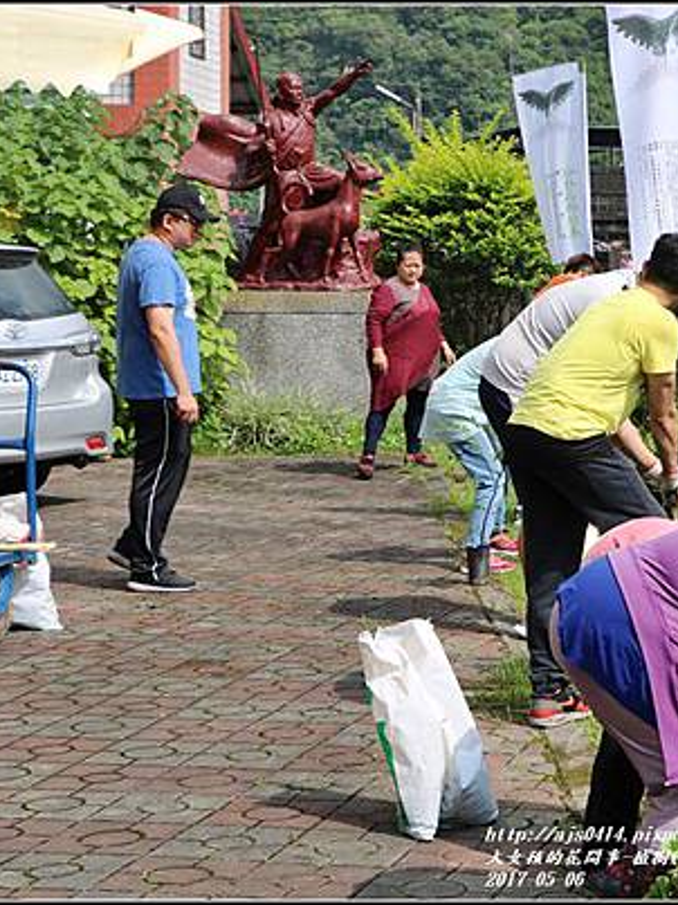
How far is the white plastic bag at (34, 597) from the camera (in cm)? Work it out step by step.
Edges: (38, 554), (54, 631)
Actual span ~ 34.2 cm
Span in pixels = sqrt((54 - 38)**2 + (631 - 554)**2) = 79 px
Focal length ~ 3240 px
Depth = focal length * actual span / span in pixels = 3240 * 34.2 / 79 = 1402.6 cm
